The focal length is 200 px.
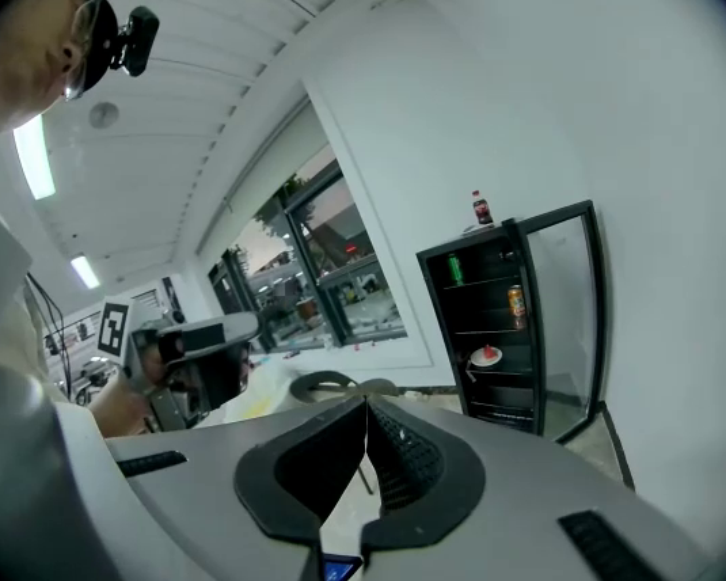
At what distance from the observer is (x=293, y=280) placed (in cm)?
227.7

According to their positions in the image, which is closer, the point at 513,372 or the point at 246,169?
the point at 513,372

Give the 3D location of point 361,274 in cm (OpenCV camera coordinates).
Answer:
(-1.1, -13.1, 170.5)

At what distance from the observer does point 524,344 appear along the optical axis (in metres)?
0.81

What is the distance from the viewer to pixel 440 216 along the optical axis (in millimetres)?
1027

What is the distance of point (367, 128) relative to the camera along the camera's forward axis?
1.05 metres

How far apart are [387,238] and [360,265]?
0.49 metres

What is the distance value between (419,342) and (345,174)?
47.29 inches

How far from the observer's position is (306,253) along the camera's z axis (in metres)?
1.99

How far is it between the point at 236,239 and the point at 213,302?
1.60 meters

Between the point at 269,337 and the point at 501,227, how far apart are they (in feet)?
10.84

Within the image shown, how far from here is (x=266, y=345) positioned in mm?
3084

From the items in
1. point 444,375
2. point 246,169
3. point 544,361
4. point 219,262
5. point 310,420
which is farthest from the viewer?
point 219,262

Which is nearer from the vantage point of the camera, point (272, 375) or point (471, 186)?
point (471, 186)

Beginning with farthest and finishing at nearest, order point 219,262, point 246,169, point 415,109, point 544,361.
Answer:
1. point 219,262
2. point 246,169
3. point 415,109
4. point 544,361

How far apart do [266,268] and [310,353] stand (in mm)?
1207

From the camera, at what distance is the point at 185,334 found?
157 mm

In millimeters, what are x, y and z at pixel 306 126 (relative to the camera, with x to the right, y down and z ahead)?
(-492, -1409, 1469)

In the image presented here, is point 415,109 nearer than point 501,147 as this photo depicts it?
No

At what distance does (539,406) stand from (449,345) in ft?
1.42

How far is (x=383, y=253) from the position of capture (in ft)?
4.11

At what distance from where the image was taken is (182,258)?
137.90 inches

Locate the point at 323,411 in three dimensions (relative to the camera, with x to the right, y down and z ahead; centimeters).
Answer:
(-1.9, 5.8, 8.8)
